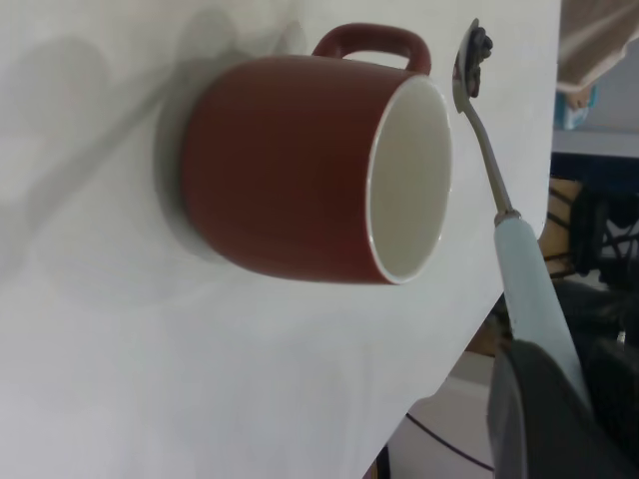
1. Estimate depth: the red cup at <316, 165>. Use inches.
8in
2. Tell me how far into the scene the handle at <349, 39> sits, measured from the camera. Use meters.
0.29m
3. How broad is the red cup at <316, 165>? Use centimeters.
11cm
